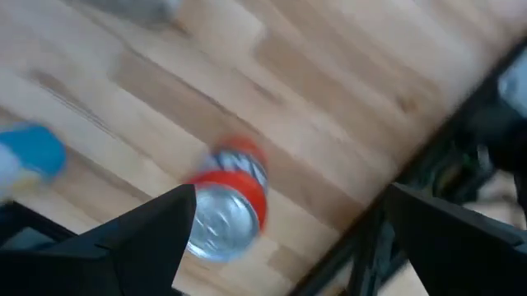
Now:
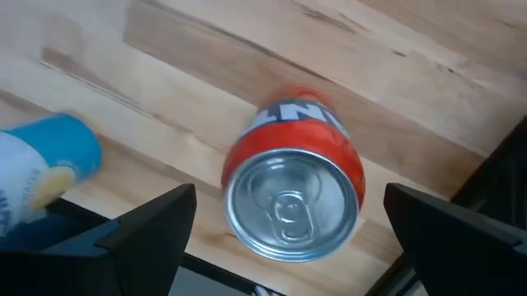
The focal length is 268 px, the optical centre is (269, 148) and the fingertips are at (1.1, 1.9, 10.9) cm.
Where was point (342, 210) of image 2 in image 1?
[249, 228]
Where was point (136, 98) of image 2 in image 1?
[107, 121]
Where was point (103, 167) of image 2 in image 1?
[61, 174]
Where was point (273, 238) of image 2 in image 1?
[203, 242]
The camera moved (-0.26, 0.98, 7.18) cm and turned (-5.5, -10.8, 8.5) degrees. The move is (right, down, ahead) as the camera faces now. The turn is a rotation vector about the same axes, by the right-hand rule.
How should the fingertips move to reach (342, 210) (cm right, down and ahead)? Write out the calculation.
Match in image 1: (249, 228)
Lens distortion: small
Corrected for the turn = (249, 228) rotated by (5.5, 10.8, -8.5) degrees = (309, 200)
Parallax in x = 309 − 342 = -33 px
Pixels from centre = 309 − 269 = 40 px
Depth = (focal length × move right − pixels from centre × move ahead) ÷ parallax = (268 × (-0.26) − 40 × 7.18) ÷ (-33) = (-69.68 − 287.2) ÷ (-33) = -356.88 ÷ (-33) = 10.8 cm
Right of the camera = (x − centre x) × depth ÷ focal length = (342 − 269) × 10.8 ÷ 268 = 2.9 cm
Down from the camera = (y − centre y) × depth ÷ focal length = (210 − 148) × 10.8 ÷ 268 = 2.5 cm
Offset = (right, down, depth) − fingertips = (2.9, 2.5, 10.8) − (1.1, 1.9, 10.9) = (1.8, 0.6, -0.1) cm
Would the fingertips close on that exact spot? yes
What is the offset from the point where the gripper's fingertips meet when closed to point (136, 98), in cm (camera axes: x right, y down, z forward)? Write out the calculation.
Match in image 1: (107, 121)
Lens distortion: small
Corrected for the turn = (107, 121) rotated by (5.5, 10.8, -8.5) degrees = (165, 117)
Parallax in x = 165 − 136 = 29 px
Pixels from centre = 165 − 269 = -104 px
Depth = (focal length × move right − pixels from centre × move ahead) ÷ parallax = (268 × (-0.26) − (-104) × 7.18) ÷ 29 = (-69.68 − (-746.72)) ÷ 29 = 677.04 ÷ 29 = 23.3 cm
Right of the camera = (x − centre x) × depth ÷ focal length = (136 − 269) × 23.3 ÷ 268 = -11.6 cm
Down from the camera = (y − centre y) × depth ÷ focal length = (98 − 148) × 23.3 ÷ 268 = -4.3 cm
Offset = (right, down, depth) − fingertips = (-11.6, -4.3, 23.3) − (1.1, 1.9, 10.9) = (-12.7, -6.2, 12.4) cm
Would the fingertips close on that exact spot? no
